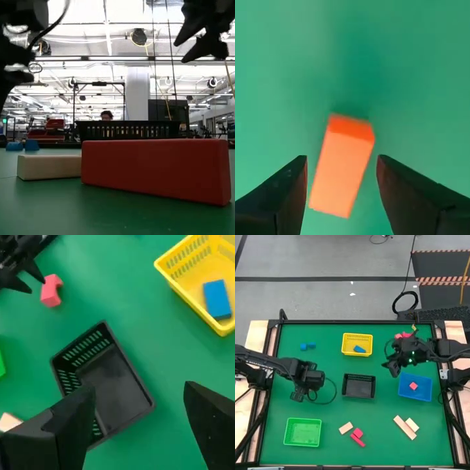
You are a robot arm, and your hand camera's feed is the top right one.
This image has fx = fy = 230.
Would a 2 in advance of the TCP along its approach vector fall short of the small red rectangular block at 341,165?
nope

